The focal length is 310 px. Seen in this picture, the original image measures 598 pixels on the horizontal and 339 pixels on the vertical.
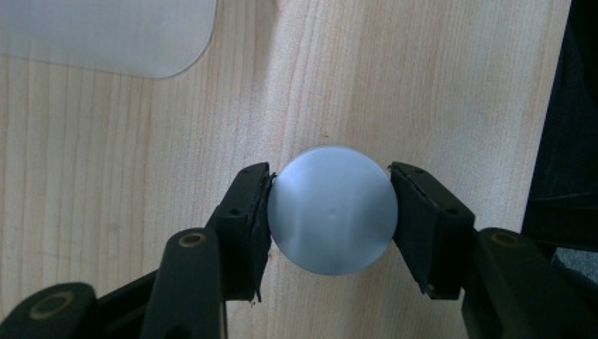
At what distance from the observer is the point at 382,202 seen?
0.082 metres

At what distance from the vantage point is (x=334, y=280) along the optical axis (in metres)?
0.151

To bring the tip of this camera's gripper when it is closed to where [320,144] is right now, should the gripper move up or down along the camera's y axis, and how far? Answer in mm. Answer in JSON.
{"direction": "up", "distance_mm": 19}

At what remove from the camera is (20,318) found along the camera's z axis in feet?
0.159

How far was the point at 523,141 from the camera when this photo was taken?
13.8 cm

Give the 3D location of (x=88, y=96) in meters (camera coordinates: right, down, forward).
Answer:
(-0.104, -0.036, 0.149)

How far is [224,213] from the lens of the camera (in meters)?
0.072

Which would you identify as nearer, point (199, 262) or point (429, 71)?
point (199, 262)

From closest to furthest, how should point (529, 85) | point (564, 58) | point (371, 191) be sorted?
point (371, 191), point (529, 85), point (564, 58)

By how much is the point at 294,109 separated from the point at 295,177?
2.71 inches

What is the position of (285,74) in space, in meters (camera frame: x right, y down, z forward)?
(-0.006, -0.044, 0.142)

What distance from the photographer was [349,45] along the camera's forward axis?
13.9cm

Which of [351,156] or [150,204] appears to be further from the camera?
[150,204]

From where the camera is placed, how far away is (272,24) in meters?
0.140

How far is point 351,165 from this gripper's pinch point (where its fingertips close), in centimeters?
3.4

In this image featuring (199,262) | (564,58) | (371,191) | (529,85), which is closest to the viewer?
(199,262)

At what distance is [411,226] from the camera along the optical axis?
0.082 meters

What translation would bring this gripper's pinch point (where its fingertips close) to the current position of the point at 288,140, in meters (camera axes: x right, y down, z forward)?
(-0.015, -0.021, 0.032)

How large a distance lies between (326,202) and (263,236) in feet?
0.064

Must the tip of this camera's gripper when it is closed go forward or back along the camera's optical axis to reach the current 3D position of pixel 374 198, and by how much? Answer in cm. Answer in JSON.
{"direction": "back", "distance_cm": 3.2}

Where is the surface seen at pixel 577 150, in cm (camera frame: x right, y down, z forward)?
(20.5, -1.4, 22.4)

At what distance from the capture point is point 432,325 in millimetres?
150

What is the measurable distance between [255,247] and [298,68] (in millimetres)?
94

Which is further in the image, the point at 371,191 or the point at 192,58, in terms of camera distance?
the point at 192,58

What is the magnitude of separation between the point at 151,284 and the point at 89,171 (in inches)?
4.53

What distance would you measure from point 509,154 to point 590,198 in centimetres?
15.1

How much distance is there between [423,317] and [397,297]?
0.017 metres
